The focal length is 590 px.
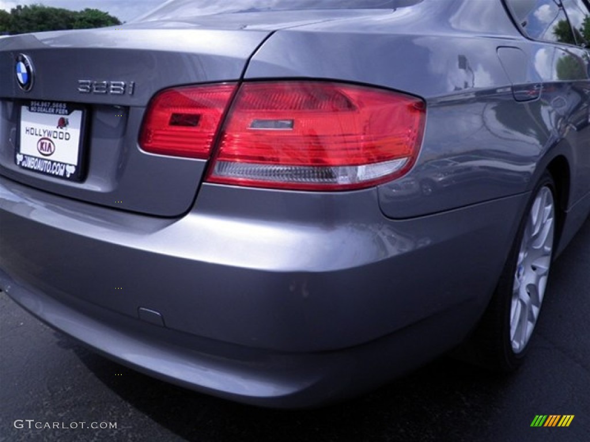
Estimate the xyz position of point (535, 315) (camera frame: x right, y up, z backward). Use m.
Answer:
(1.01, -0.40, -2.50)

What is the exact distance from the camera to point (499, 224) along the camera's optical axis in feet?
5.98

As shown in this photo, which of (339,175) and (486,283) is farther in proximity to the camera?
(486,283)

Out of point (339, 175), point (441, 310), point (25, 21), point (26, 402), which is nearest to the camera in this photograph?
point (339, 175)

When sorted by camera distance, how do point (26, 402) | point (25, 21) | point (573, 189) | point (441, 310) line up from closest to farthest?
point (441, 310) < point (26, 402) < point (573, 189) < point (25, 21)

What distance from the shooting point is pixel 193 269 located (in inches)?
56.3

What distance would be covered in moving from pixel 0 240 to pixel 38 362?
720 mm

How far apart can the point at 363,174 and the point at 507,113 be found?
27.5 inches

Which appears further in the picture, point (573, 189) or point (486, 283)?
point (573, 189)

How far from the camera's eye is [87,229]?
1.64 metres

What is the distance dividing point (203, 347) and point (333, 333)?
0.36 m

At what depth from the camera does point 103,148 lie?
1.68m

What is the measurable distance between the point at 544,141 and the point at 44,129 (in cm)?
167

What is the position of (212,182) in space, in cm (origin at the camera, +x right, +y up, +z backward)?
(-20, 10, -147)

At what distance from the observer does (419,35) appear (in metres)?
1.61

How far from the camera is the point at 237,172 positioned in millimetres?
1449

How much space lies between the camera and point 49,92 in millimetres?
1775

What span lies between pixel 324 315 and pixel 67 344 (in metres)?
1.65

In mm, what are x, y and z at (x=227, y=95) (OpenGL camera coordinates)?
(-166, 307, -1450)

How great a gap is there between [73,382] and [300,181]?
4.78ft

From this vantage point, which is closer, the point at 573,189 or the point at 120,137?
the point at 120,137

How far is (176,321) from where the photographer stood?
1.51 m

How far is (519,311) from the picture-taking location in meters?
2.32
